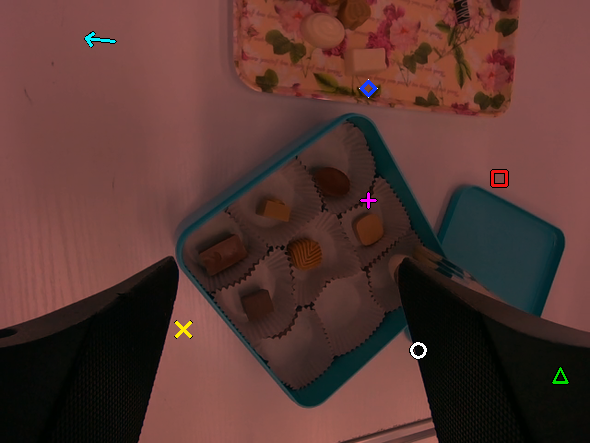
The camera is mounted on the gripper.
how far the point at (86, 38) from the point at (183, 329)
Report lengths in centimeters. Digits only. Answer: 23.6
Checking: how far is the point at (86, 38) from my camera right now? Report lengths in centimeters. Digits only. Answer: 26.0
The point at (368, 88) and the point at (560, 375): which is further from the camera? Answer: point at (368, 88)
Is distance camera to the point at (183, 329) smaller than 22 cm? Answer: no
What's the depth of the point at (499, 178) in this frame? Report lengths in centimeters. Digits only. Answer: 40.6
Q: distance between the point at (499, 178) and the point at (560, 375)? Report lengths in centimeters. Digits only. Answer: 39.9
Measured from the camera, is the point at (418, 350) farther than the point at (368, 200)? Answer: no
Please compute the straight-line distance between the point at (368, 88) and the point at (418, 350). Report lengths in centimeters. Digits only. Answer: 27.0
